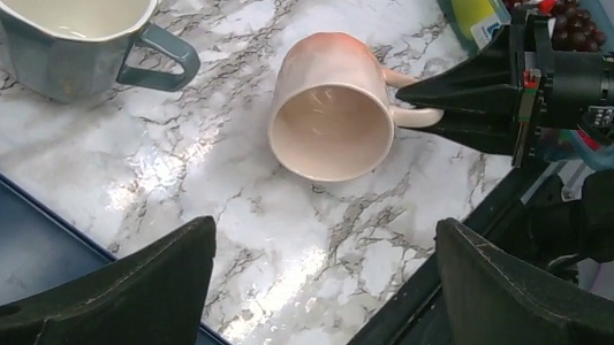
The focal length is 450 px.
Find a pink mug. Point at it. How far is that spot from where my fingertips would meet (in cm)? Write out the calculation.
Where the fingertips would meet: at (324, 229), depth ≈ 14.9 cm
Pink mug: at (330, 108), depth ≈ 34.2 cm
Forward = object depth − fingertip depth = 34.2 − 14.9 = 19.3 cm
Right of the fingertips ≈ -0.4 cm
Down from the fingertips ≈ -6.7 cm
Distance = √(forward² + right² + down²) = √(19.3² + (-0.4)² + (-6.7)²) = 20.4 cm
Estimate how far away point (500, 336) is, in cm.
8.9
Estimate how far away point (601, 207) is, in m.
0.453
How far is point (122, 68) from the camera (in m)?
0.287
